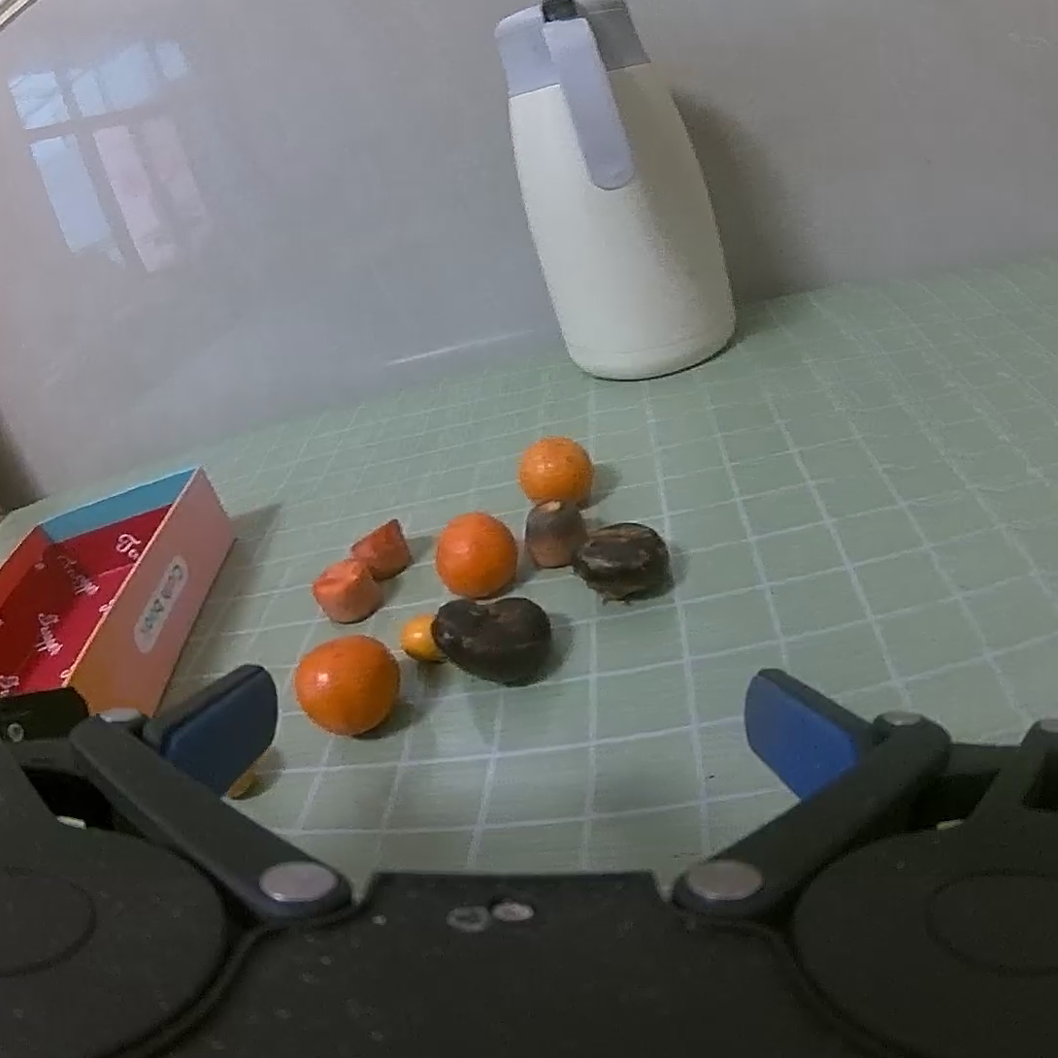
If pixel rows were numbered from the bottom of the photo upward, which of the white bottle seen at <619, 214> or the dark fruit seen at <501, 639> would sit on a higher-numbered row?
The white bottle
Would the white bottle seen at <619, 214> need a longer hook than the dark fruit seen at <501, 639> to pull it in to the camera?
Yes
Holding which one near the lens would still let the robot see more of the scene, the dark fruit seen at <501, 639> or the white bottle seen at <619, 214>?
The dark fruit
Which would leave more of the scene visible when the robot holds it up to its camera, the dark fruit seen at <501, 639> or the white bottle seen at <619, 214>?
The dark fruit
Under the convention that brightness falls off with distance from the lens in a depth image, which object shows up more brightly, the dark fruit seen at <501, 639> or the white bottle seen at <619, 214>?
The dark fruit
